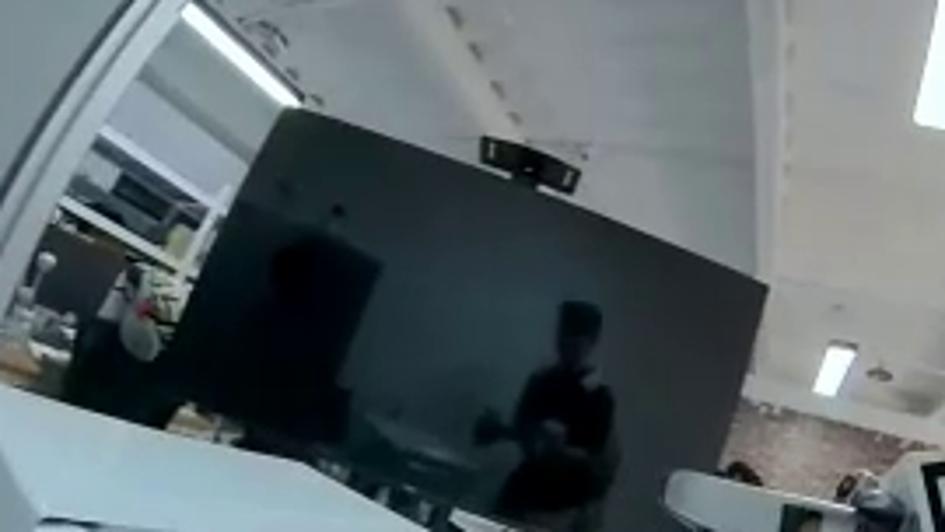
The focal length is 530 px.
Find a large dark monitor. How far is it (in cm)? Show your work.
Pixel: (425, 323)
Endpoints: (416, 488), (518, 182)
Size in pixels = √((518 - 416)² + (488 - 182)²) = 323 px
Actual size ≈ 70.3 cm
Depth = focal length × actual size / size in pixels = 530 × 70.3 / 323 = 115.4 cm
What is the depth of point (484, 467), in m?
1.061
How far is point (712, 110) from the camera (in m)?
2.416
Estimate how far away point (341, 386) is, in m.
1.037
